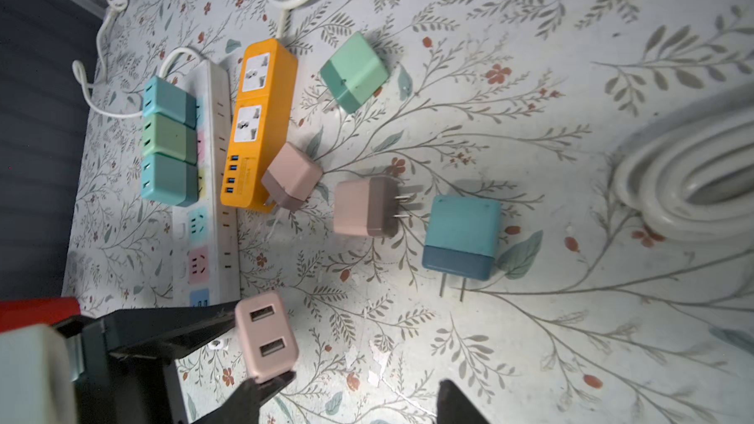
Cropping away the half of the image with the white power strip, which half would be kept, right or left? right
If the photo is revealed on screen with an upward wipe, which of the pink plug or the white power strip shows up first? the pink plug
If an editor dragged the two together until they overlapped, respecting occlusion by depth, which of the pink plug or the white power strip would stay fully visible? the pink plug
Moving sideways at a steady speed, the white power strip would exit the picture quickest by heading which way, left or right? left
